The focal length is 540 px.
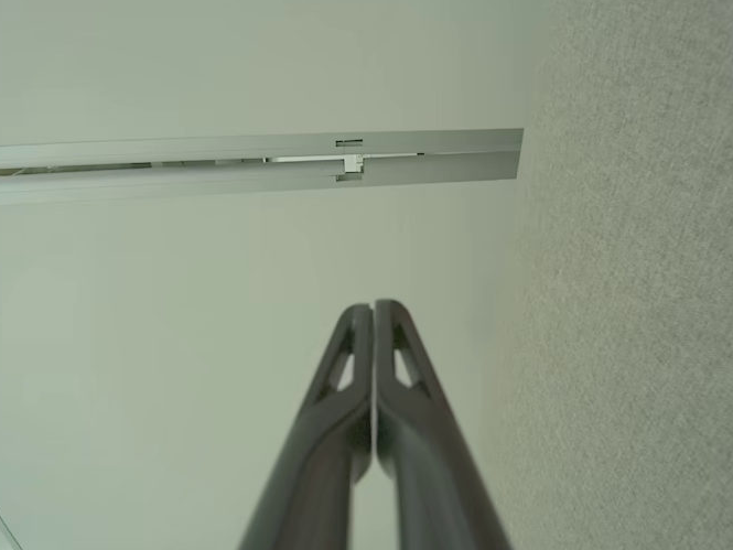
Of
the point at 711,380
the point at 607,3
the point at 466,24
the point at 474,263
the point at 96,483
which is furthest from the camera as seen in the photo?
the point at 96,483

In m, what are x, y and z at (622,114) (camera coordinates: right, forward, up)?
(0.113, 0.240, 0.071)

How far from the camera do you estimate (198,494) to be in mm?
1091

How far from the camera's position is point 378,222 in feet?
2.57

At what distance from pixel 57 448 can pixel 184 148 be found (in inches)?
26.11

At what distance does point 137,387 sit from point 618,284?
2.845 ft

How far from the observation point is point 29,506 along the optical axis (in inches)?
42.84

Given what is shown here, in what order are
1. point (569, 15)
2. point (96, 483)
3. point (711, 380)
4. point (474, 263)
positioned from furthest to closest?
point (96, 483)
point (474, 263)
point (569, 15)
point (711, 380)

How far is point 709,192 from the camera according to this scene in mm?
187

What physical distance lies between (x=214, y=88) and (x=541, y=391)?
0.53m

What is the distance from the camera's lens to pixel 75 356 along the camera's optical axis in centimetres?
88.2

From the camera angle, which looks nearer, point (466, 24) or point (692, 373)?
point (692, 373)

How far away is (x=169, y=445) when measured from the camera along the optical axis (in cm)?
100.7

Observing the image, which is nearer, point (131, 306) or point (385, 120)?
point (385, 120)

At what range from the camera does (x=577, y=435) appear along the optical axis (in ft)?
0.98

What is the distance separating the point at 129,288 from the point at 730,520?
79.9cm

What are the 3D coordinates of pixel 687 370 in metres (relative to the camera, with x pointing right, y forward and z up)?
(0.119, 0.202, -0.035)

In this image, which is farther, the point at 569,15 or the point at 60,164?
the point at 60,164

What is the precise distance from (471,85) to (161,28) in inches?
14.81

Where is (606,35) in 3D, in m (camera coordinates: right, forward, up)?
(0.112, 0.252, 0.111)

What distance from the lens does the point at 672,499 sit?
21.4 cm

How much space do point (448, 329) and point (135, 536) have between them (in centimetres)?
83.6

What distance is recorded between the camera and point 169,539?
3.838ft
